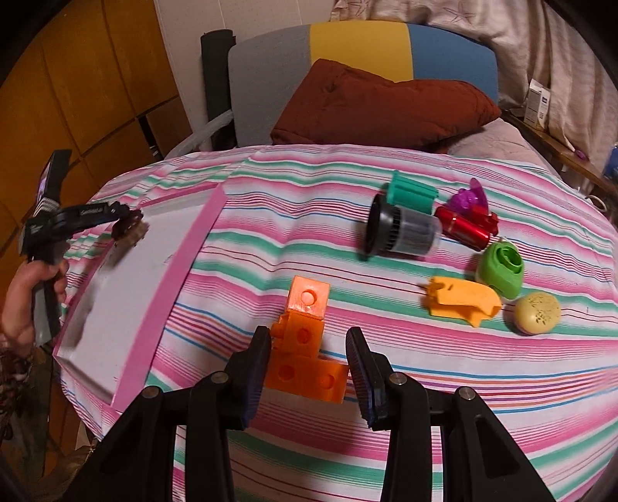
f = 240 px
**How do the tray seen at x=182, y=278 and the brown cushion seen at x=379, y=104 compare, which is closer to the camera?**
The tray

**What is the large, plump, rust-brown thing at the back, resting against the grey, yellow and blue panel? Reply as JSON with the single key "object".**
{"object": "pillow"}

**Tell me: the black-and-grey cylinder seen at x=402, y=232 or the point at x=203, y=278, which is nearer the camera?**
The black-and-grey cylinder seen at x=402, y=232

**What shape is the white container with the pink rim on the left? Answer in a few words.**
A shallow rectangle

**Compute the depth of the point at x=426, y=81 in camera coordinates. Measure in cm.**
38.8 cm

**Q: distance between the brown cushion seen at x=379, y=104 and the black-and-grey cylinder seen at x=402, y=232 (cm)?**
38.8 cm

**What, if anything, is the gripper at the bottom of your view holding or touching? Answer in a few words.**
Nothing that can be seen

